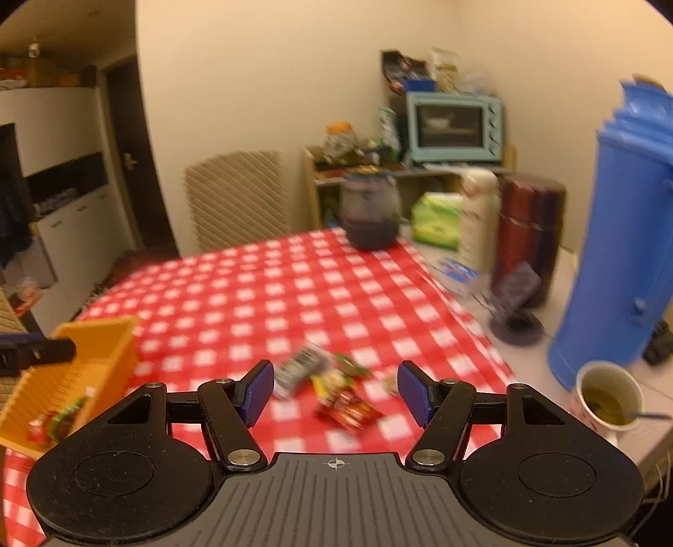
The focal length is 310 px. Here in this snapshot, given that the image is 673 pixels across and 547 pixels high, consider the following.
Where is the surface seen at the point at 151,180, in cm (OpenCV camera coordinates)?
(-191.3, -113.6, 270.9)

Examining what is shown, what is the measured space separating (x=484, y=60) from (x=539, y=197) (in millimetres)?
1206

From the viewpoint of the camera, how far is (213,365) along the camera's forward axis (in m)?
0.408

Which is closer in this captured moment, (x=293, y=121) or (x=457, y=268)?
(x=457, y=268)

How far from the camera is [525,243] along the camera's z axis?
1.318ft

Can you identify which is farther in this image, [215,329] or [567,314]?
[215,329]

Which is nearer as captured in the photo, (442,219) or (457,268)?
(457,268)

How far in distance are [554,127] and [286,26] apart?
4.051 ft

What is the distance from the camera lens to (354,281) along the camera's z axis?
1.837ft

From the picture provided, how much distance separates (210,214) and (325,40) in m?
0.984

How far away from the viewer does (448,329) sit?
1.376 ft

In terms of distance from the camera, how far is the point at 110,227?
8.204 feet

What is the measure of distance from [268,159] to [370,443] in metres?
1.185

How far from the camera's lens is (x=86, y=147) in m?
2.005

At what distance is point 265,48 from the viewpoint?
1.111m

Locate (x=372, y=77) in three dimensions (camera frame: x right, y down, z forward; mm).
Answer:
(173, -1016, 1246)

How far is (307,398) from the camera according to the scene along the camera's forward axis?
35.0cm

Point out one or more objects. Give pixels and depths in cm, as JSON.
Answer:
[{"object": "loose packets", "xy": [324, 375], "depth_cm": 36.8}, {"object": "tray", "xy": [91, 366], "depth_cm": 41.1}, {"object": "red packet", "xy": [349, 410], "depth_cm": 30.8}]
